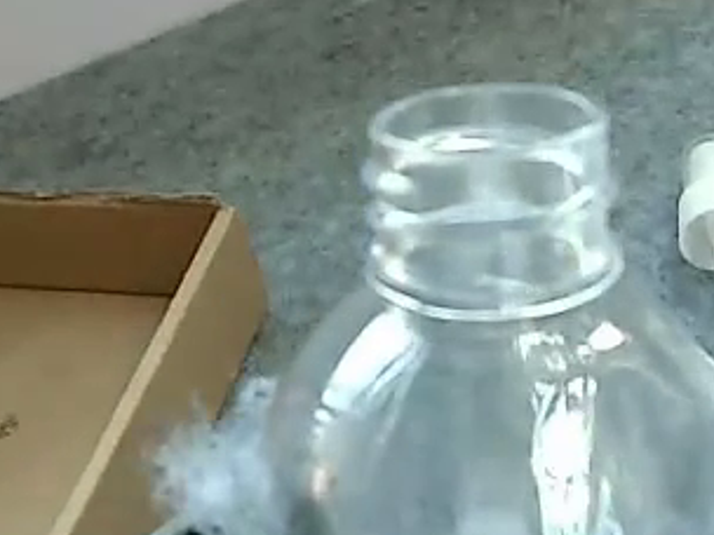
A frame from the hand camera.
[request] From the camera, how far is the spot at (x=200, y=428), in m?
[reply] 0.294 metres
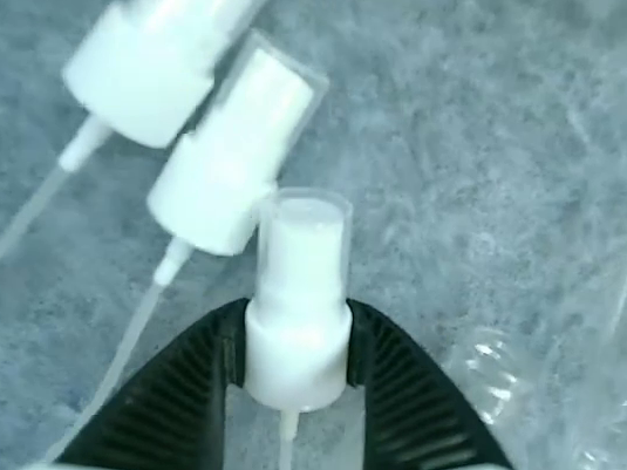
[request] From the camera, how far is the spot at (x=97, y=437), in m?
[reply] 0.081 metres
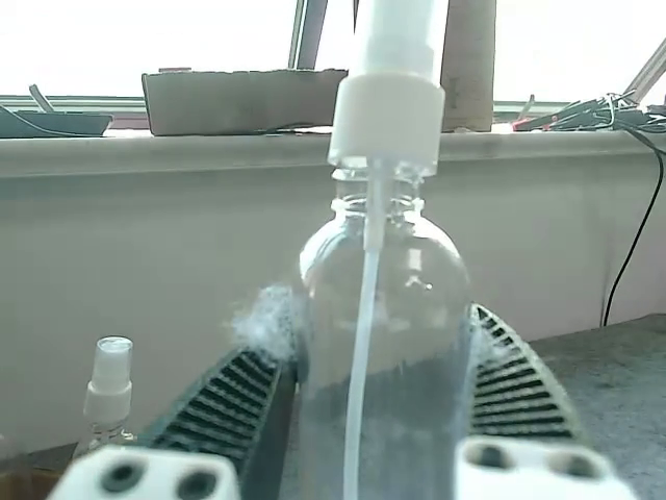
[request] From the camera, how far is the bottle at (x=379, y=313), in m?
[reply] 0.098 metres
